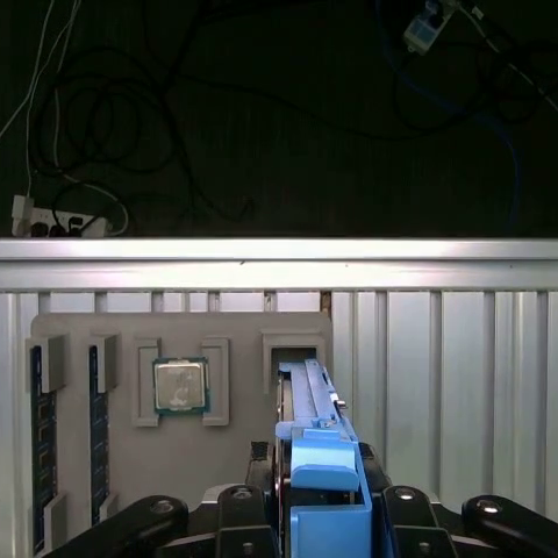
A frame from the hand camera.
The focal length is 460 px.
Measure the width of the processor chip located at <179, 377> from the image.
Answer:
3.4 cm
